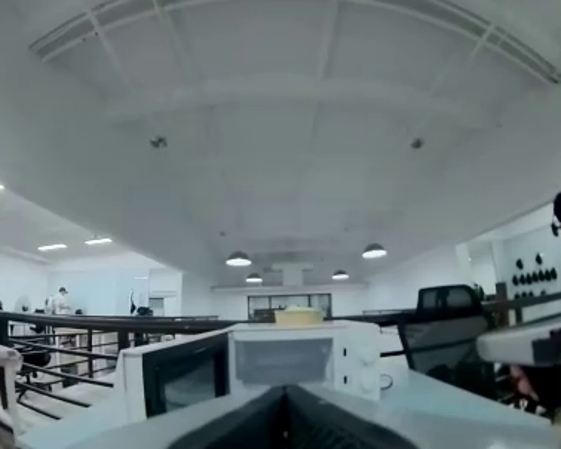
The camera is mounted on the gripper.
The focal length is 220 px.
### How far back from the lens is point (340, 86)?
Point (340, 86) sits about 2498 mm away.

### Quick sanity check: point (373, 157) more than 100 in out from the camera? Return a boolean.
True

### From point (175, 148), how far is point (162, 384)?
It's about 3472 mm.

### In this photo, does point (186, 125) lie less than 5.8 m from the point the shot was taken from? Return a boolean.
True

